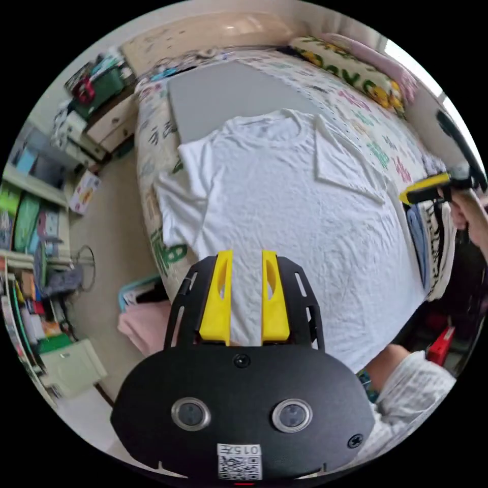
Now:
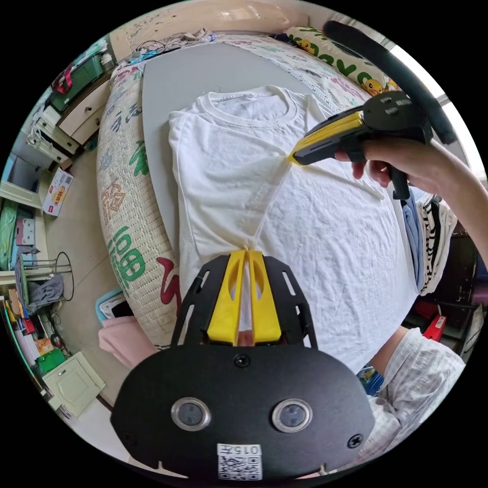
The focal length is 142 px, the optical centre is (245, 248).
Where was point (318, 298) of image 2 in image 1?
[326, 284]
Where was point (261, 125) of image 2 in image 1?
[279, 145]
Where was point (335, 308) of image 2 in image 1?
[341, 295]
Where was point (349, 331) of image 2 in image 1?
[354, 319]
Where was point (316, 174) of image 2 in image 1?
[324, 184]
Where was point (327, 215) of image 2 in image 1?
[333, 216]
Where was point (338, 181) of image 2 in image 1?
[343, 189]
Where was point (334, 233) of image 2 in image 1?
[339, 231]
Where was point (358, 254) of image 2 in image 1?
[361, 250]
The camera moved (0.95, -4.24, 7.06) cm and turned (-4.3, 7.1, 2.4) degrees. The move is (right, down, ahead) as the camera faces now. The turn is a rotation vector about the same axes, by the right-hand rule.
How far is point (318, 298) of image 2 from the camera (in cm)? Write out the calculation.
Same point in image 1: (326, 284)
Lens distortion: too large to triangulate
Depth ≈ 23.5 cm
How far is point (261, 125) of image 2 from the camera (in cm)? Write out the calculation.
Same point in image 1: (279, 145)
Lens distortion: too large to triangulate
Depth ≈ 23.8 cm
